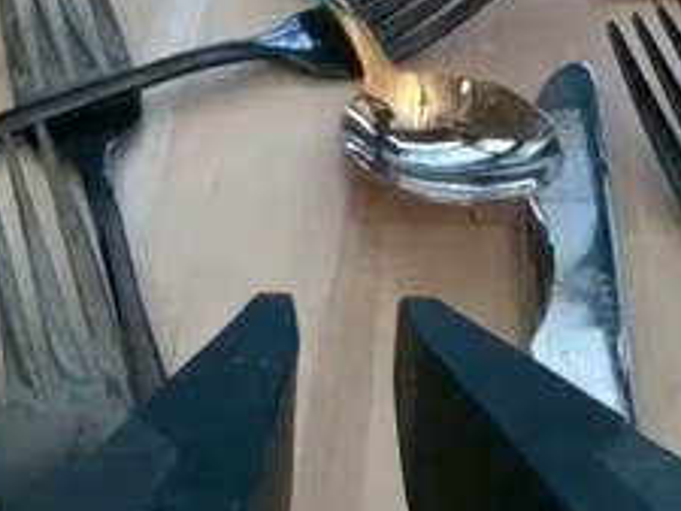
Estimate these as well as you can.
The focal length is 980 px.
Question: Find the depth of the surface at (95,412). I need it in inches.
Answer: 6.3 inches

Question: What is the true 3D distance from the surface at (513,113) to the surface at (1,315)? I need it in inches.
Answer: 4.0 inches

Question: From the camera's viewpoint, is the surface at (618,222) closer in than the surface at (261,367)? Reply YES or NO.
Answer: NO

